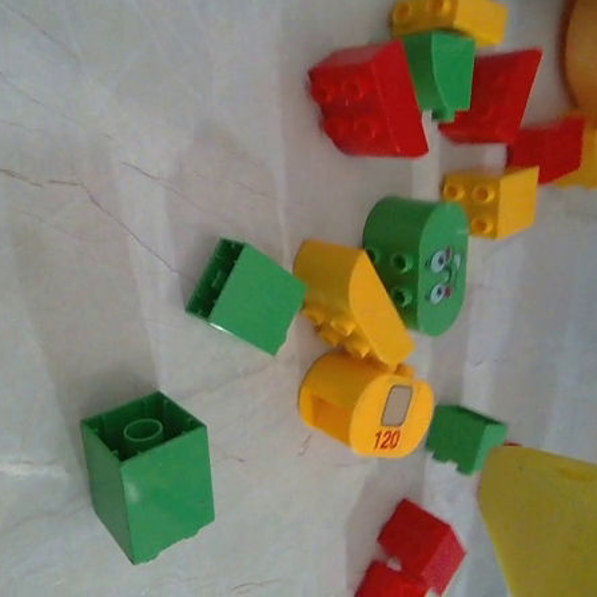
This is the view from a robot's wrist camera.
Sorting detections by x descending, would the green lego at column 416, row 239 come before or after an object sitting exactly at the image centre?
before

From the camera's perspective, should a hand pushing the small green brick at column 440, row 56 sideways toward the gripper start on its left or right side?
right

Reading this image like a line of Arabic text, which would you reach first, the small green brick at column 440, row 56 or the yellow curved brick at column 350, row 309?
the small green brick

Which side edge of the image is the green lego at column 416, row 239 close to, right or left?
right

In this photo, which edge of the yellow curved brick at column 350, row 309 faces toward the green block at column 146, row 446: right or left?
left

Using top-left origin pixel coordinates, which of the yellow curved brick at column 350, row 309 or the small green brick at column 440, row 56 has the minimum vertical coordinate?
the small green brick

